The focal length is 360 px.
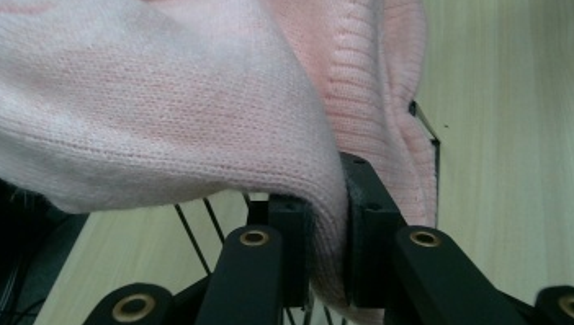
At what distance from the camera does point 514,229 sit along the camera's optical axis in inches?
10.66

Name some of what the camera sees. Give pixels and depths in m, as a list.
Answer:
- knit (331, 234): 0.085 m

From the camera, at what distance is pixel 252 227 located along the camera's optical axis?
0.075 m

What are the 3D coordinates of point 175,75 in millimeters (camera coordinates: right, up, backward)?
(-26, 20, -82)

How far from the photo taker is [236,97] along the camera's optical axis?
0.275ft

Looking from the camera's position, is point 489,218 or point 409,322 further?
point 489,218

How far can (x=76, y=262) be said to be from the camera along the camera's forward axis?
435 millimetres

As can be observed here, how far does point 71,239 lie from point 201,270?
141.2 cm

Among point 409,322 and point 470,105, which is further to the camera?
point 470,105

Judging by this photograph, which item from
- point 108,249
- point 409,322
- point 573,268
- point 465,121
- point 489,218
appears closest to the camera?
point 409,322

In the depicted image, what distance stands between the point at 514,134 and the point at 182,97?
1.033ft

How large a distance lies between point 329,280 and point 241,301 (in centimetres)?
3.9

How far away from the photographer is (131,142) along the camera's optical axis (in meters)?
0.078

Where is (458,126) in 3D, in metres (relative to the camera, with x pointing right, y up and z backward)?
(0.160, 0.034, -0.329)

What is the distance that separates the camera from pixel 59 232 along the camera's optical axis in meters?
1.529

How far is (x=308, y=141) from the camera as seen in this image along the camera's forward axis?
0.085m

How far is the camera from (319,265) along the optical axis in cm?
8.8

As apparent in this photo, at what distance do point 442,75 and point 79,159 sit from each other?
36.2 centimetres
